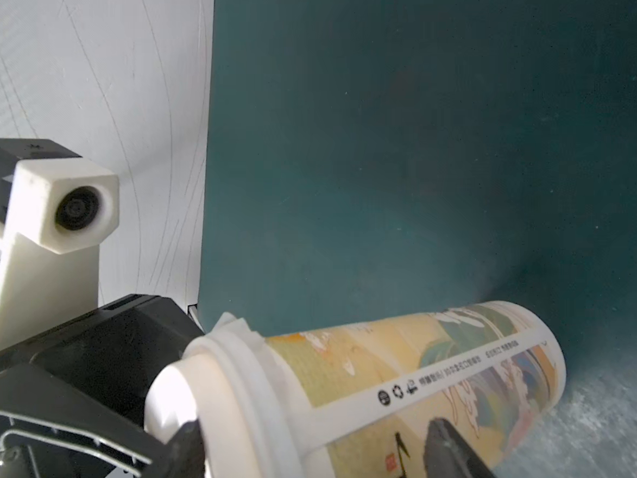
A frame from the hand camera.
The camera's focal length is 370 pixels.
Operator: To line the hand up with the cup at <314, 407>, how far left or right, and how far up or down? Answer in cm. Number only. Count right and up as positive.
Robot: 0.3, 0.4
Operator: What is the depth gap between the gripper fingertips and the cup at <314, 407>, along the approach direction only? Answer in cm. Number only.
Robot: 0.9
